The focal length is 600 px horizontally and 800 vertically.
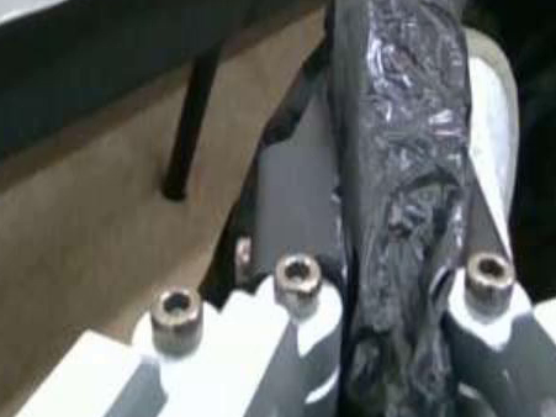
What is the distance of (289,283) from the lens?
91mm

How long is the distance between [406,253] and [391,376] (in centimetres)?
1.5

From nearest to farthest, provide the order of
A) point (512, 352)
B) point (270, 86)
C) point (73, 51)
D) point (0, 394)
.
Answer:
point (512, 352)
point (73, 51)
point (0, 394)
point (270, 86)

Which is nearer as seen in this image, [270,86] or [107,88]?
[107,88]

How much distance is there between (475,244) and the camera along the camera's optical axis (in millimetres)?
97

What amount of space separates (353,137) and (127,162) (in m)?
0.591

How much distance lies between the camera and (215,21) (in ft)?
1.558

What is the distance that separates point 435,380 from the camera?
0.287 feet

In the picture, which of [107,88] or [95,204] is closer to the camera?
[107,88]

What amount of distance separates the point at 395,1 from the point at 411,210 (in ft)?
0.114

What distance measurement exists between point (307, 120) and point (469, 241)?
3.9 centimetres

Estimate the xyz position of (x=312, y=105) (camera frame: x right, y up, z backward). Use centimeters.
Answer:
(0.7, 1.6, -12.5)

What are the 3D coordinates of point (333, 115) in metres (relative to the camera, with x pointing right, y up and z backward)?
(0.011, 0.014, -0.120)

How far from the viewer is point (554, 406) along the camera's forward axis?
7.5 cm

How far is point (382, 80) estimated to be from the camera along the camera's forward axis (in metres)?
0.107

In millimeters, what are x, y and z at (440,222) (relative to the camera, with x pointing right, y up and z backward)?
(26, -2, -96)

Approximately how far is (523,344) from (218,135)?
2.229 feet

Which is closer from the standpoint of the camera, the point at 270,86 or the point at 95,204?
the point at 95,204

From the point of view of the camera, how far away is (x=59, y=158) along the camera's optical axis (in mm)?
638

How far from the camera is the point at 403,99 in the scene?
4.15 inches

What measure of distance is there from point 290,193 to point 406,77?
0.026 meters

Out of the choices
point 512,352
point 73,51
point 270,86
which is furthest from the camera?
point 270,86

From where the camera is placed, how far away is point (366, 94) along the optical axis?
0.349ft
